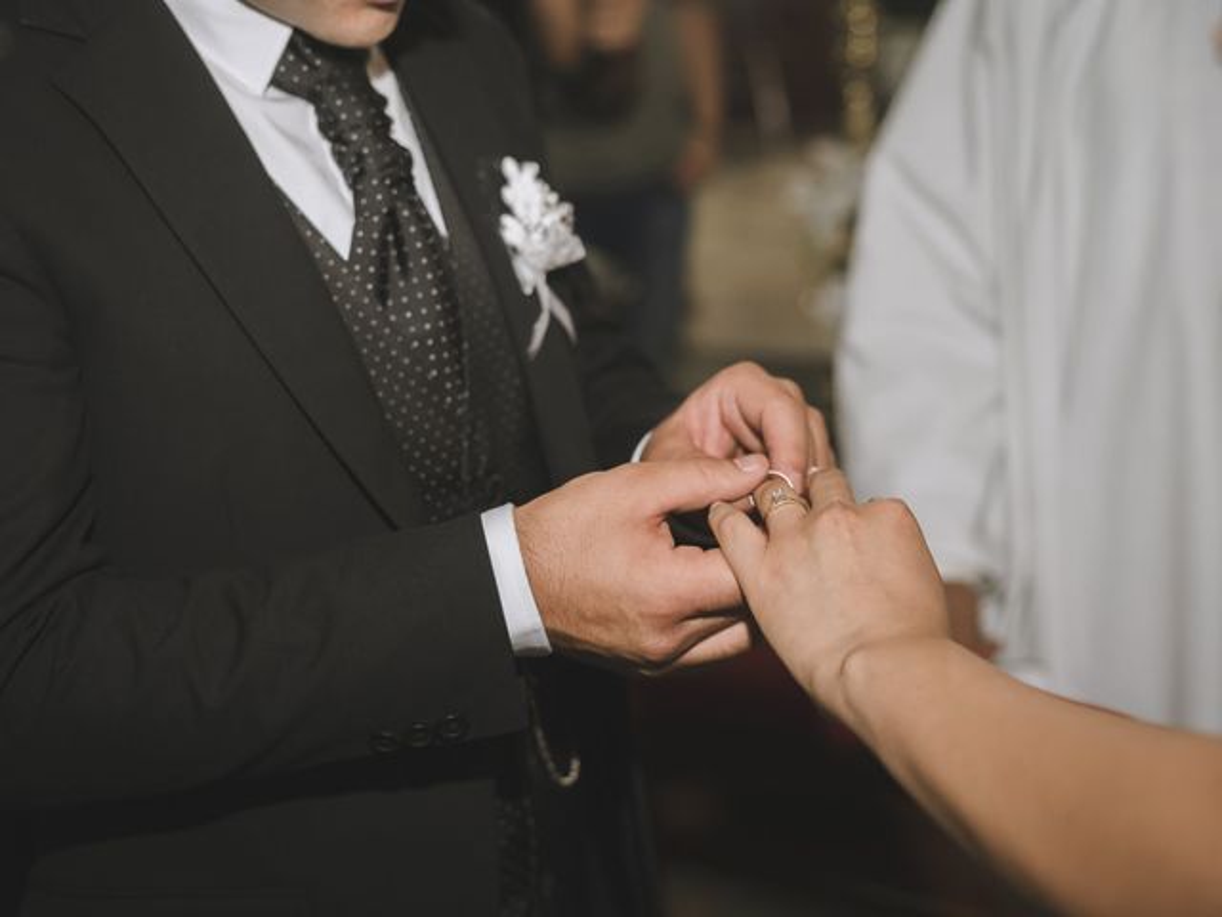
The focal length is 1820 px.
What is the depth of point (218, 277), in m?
0.914
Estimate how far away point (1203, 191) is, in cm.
119.6
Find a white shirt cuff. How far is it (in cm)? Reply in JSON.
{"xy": [514, 583], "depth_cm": 93.1}
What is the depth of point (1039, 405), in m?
1.285
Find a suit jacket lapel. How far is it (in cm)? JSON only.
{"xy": [480, 195], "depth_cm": 108.1}
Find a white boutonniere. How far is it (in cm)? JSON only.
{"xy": [539, 243], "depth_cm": 107.7}
